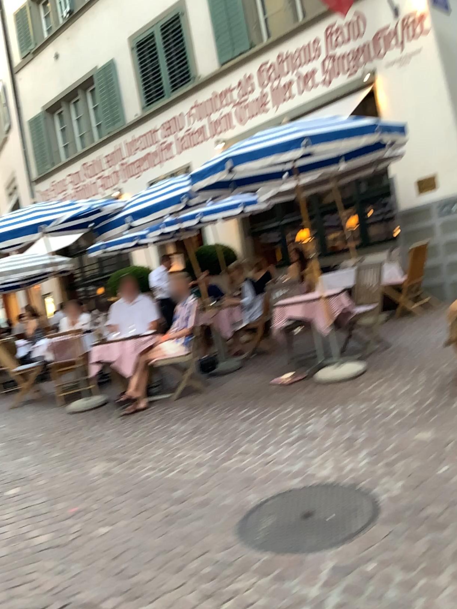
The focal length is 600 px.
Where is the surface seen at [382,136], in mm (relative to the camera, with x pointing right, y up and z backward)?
(1166, 1267, -4509)

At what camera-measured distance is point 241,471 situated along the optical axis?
3774mm

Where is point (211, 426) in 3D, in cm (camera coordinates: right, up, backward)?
(-14, -99, -490)

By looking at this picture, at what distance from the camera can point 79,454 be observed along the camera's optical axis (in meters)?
4.92

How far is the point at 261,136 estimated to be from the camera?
15.7ft

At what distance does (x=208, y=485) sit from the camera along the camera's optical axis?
12.0 ft

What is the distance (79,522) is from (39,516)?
39 cm

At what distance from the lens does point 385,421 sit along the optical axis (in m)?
4.10

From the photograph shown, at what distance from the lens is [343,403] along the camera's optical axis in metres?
4.69

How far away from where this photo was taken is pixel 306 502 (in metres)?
3.11

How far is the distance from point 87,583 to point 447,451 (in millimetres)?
2003

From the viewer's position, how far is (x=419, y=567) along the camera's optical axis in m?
2.32

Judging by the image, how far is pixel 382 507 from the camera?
2.86 m

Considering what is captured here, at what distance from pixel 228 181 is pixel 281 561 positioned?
9.68 feet

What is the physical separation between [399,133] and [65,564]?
3.78 meters

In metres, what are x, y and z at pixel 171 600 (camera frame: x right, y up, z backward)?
(-0.24, -1.23, -2.51)
